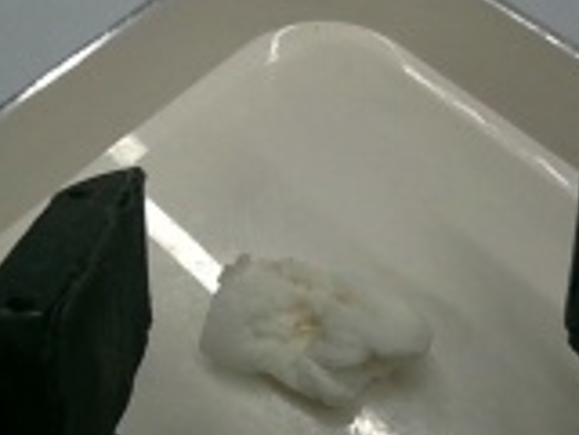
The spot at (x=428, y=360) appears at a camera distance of 122 millimeters.
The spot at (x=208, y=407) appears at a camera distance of 122 millimeters.
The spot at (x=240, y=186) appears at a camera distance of 140 millimeters.
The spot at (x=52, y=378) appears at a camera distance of 66 millimeters.
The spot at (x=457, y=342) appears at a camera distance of 123 millimeters.
